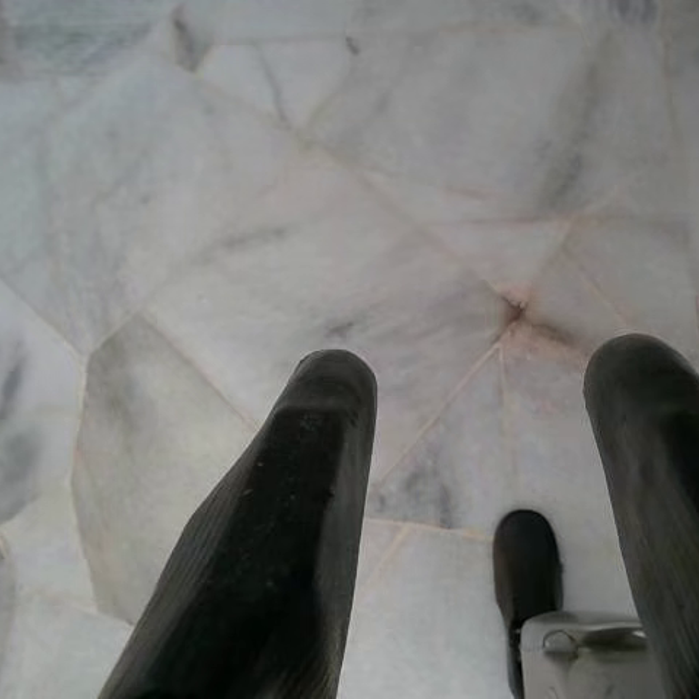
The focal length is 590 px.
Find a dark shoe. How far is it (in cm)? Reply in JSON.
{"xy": [529, 571], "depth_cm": 59.8}
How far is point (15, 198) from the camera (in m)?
0.79
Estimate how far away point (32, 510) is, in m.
0.70
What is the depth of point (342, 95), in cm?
81.3
